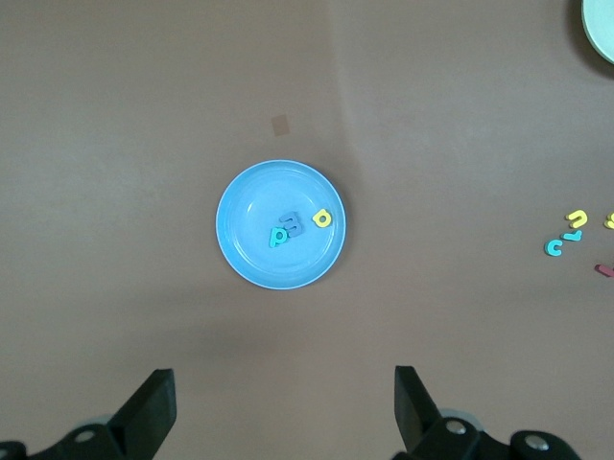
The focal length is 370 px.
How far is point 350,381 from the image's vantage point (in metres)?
0.607

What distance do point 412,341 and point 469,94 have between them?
392 millimetres

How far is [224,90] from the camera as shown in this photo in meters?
0.574

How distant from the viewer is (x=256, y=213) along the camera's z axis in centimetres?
58.5

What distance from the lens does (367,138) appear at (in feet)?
1.867

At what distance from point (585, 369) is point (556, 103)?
1.366ft

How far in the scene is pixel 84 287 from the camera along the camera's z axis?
619 mm

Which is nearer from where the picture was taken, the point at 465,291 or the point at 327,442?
the point at 465,291

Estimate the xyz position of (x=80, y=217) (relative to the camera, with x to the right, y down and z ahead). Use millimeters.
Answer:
(-379, -28, 608)

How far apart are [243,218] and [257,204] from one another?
0.031 m

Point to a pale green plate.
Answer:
(602,25)

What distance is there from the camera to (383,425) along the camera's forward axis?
611mm

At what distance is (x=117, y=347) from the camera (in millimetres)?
625

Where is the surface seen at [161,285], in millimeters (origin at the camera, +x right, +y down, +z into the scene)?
(-244, 84, 610)

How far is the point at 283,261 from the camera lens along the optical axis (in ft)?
1.930

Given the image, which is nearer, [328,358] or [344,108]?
[344,108]

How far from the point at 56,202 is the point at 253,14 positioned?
439 mm

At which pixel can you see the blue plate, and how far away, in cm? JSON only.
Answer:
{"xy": [255, 259], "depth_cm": 59.1}
